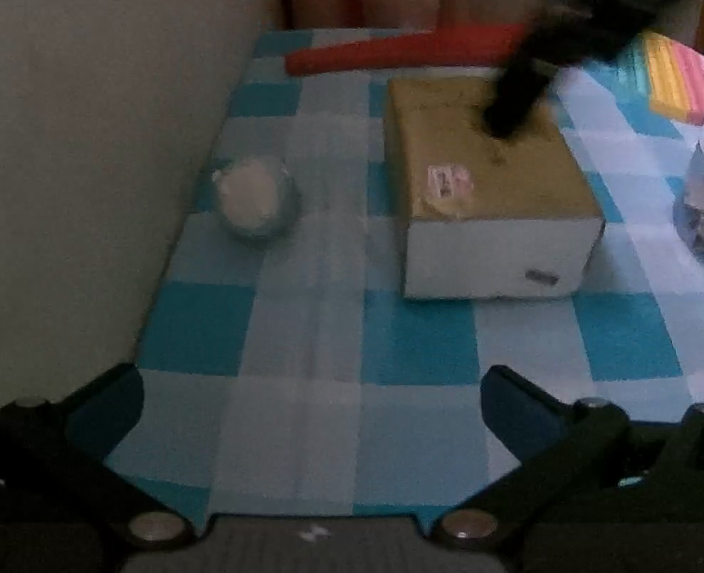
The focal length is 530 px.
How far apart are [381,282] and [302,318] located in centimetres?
4.5

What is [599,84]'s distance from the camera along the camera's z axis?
43.1 cm

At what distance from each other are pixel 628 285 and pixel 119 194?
0.875ft

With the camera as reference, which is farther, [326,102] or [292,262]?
[326,102]

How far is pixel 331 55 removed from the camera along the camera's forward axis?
1.410 feet

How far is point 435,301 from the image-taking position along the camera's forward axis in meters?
0.27

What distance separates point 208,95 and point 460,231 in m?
0.21

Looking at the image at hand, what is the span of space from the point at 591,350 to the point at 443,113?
0.14 metres

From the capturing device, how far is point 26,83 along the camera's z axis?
0.14 metres

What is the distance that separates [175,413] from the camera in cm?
22.2

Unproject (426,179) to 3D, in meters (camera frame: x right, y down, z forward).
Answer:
(0.034, -0.048, 0.234)

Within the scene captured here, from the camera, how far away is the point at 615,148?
0.36 meters

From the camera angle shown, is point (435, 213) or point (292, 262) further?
point (292, 262)

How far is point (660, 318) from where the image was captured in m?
0.25

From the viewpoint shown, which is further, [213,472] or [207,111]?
[207,111]

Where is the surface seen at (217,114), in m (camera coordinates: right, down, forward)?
(-0.098, -0.126, 0.368)

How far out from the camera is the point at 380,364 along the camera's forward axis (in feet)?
0.79
